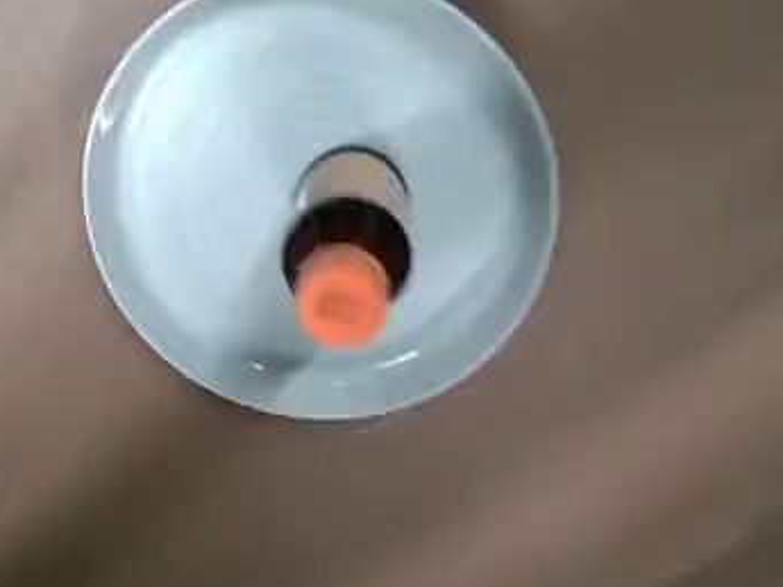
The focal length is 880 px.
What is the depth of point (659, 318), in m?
0.38
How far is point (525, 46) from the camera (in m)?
0.32
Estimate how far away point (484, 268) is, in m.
0.36
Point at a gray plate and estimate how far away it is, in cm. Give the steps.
Location: (173, 148)
Endpoints: (82, 192), (557, 192)
Apparent span = 557 - 82 = 475 px
Actual span ~ 18.4 cm
Distance = focal length * actual span / apparent span = 880 * 18.4 / 475 = 34.1 cm
